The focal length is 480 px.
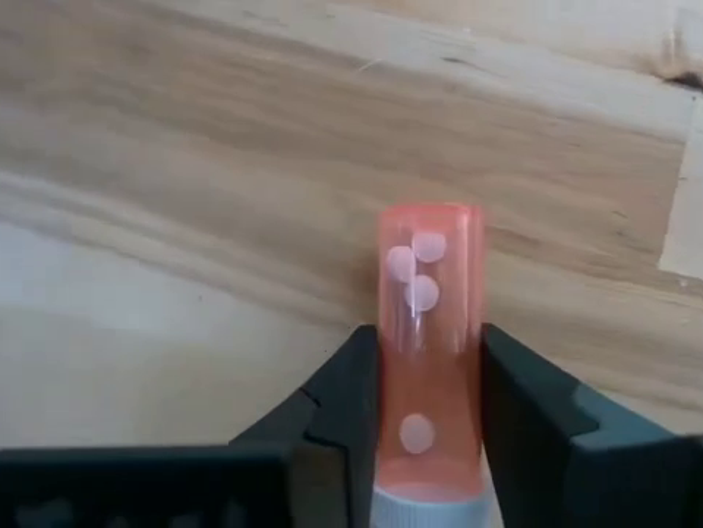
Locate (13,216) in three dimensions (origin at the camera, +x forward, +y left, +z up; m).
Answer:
(0.111, 0.076, 0.011)

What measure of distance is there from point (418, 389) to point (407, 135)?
57 millimetres

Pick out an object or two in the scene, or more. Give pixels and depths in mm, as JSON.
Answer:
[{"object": "pink-red medicine bottle", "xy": [428, 272], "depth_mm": 92}]

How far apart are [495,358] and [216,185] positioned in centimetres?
7.2

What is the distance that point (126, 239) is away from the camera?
0.11 m

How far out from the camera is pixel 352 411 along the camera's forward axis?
0.07m

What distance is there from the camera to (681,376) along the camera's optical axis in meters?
0.10

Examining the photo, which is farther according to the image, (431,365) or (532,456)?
(431,365)

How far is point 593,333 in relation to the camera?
0.349 ft

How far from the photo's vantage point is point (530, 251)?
0.352 feet

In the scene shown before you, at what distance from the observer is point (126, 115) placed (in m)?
0.11

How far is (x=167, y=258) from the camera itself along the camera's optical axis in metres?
0.11

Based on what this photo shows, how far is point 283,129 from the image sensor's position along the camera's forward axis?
0.11 meters

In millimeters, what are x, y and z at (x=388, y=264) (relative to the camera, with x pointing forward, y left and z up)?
(94, -8, 0)

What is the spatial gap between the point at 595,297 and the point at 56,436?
0.13 meters

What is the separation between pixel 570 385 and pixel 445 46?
0.262ft

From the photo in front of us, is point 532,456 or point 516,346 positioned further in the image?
point 516,346

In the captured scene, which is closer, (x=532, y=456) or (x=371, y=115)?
(x=532, y=456)
